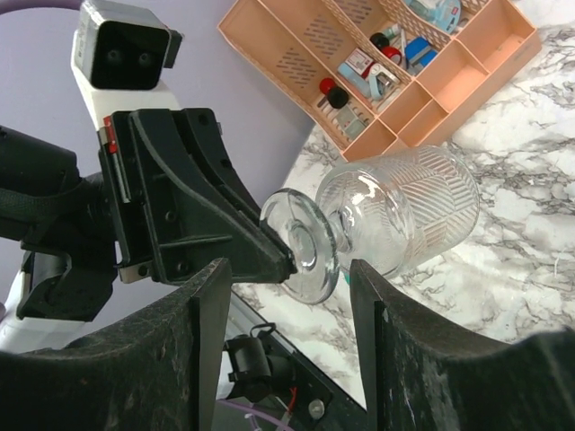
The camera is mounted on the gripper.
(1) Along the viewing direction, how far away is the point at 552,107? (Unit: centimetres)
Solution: 52.9 centimeters.
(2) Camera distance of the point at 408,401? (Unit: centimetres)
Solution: 6.4 centimeters.
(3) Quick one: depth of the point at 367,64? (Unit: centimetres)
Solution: 77.4 centimeters.
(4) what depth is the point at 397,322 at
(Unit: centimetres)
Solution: 8.3 centimeters.
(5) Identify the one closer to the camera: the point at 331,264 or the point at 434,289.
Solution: The point at 331,264.
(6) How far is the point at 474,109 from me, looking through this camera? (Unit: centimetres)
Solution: 60.2 centimeters.
